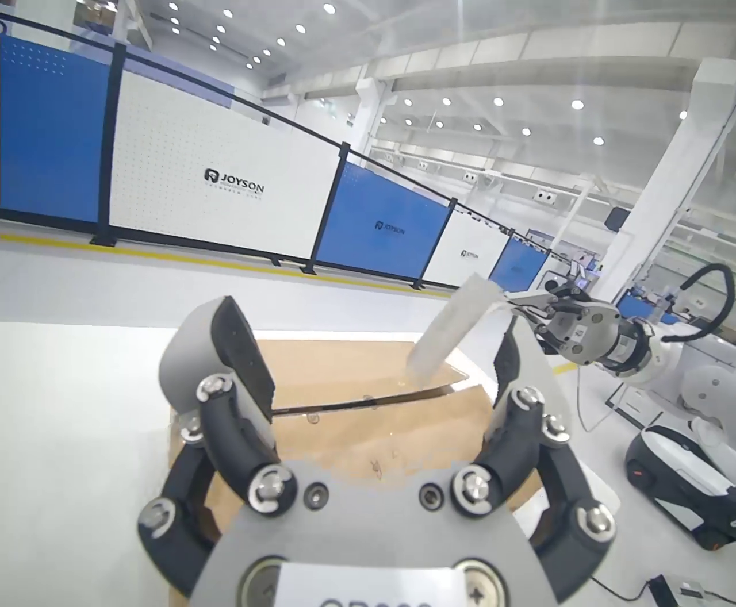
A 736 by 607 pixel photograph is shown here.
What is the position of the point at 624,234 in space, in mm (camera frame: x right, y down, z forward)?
(4693, -1310, 4948)

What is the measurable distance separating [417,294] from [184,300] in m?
2.431

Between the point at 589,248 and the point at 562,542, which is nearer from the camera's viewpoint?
the point at 562,542

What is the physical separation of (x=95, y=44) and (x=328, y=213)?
1.724 m

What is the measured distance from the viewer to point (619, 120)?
5.036 meters

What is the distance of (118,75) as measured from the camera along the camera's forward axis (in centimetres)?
140.8

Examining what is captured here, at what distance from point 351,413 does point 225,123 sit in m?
2.249

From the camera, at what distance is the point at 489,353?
102.79 inches

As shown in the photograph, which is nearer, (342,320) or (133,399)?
(133,399)

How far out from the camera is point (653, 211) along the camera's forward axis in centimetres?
458.6

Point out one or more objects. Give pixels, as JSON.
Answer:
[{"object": "lifted tape", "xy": [455, 328]}]

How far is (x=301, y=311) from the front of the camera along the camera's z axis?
2015 millimetres

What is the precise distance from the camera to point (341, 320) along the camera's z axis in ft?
7.008

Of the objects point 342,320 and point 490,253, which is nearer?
point 342,320

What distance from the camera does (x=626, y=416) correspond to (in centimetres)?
234.0

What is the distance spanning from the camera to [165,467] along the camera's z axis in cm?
29.8

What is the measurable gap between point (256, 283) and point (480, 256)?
296.8 centimetres

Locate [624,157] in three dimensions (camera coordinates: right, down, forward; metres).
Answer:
(4.999, -2.947, 5.169)
